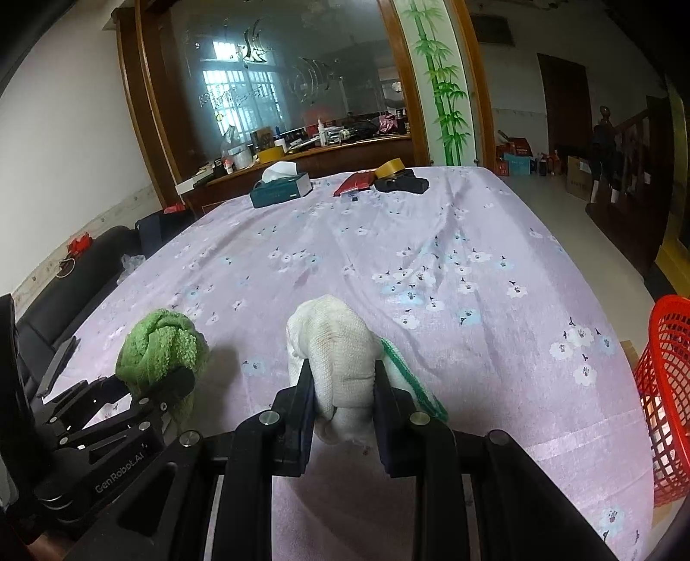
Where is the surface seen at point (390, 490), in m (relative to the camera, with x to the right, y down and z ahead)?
(0.027, 0.103, 0.113)

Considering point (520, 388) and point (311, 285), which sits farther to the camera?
point (311, 285)

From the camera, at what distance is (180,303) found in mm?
325

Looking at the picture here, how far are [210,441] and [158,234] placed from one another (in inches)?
55.74

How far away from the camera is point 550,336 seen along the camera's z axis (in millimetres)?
155

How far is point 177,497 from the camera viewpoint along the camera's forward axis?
4.2 centimetres

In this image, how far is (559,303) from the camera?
17.6 centimetres

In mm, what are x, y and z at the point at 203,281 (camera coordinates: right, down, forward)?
(-208, -26, 365)

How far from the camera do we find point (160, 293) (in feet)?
1.268

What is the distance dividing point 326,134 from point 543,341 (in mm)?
985

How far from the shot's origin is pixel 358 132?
31.98 inches

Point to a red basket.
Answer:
[664,388]

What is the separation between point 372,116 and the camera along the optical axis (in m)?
0.852

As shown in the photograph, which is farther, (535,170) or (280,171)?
(535,170)

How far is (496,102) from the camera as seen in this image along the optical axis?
2.638 m

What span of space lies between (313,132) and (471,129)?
25.19 inches

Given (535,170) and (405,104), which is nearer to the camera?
(405,104)

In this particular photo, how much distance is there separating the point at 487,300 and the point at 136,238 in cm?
157.3

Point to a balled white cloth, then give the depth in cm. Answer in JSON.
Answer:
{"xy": [336, 345], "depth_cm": 10.7}
